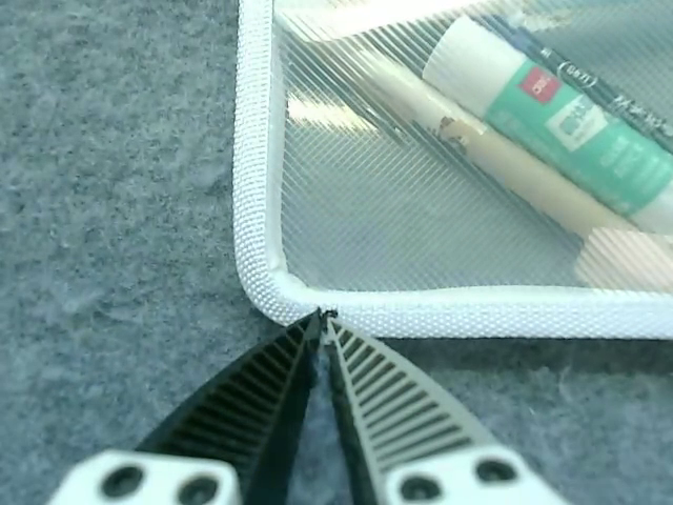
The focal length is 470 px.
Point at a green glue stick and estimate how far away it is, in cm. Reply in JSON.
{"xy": [617, 165], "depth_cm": 16.2}
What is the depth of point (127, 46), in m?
0.18
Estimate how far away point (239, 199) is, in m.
0.16
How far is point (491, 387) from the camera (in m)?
0.15
